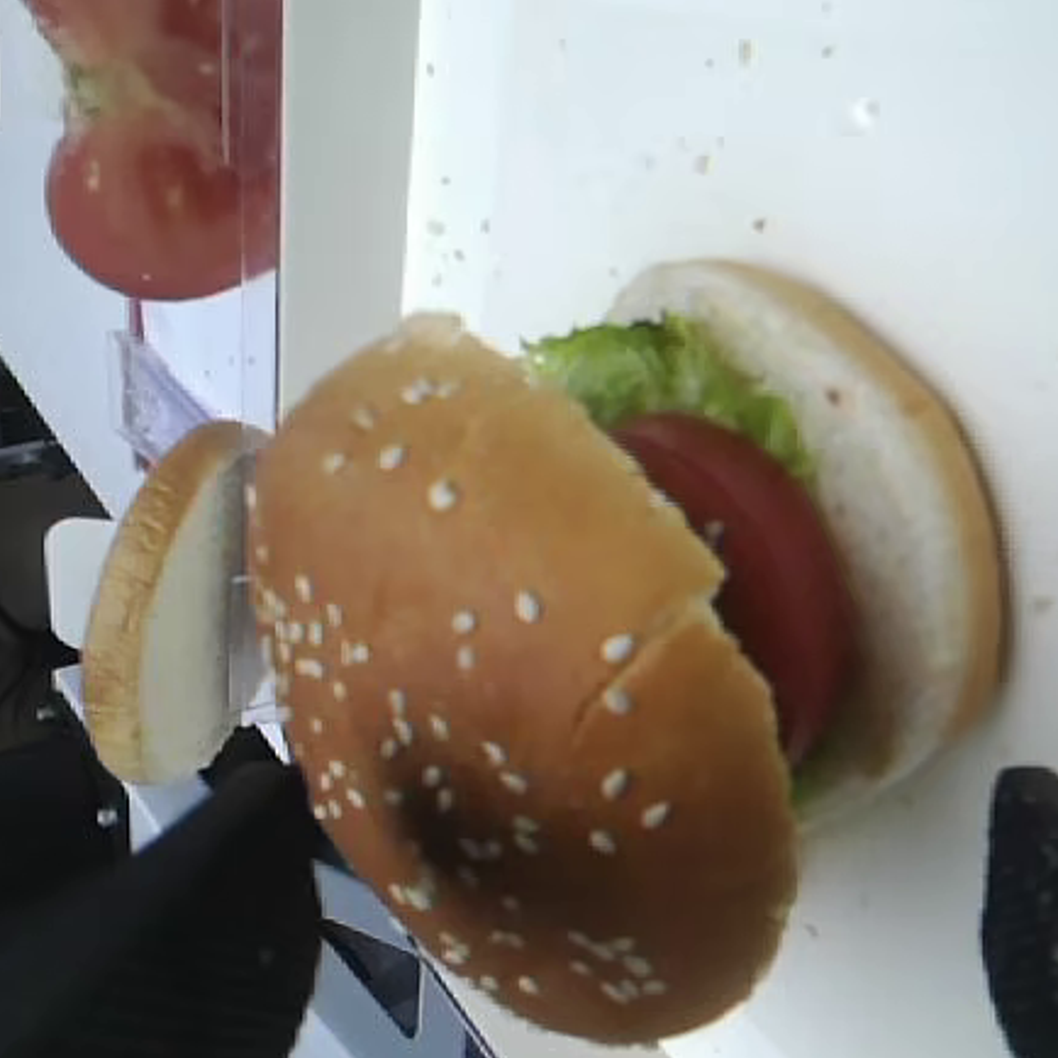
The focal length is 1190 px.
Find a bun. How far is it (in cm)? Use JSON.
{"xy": [535, 747], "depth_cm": 11.5}
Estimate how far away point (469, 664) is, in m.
0.117
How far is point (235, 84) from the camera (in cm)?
23.5
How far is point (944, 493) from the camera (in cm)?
14.0
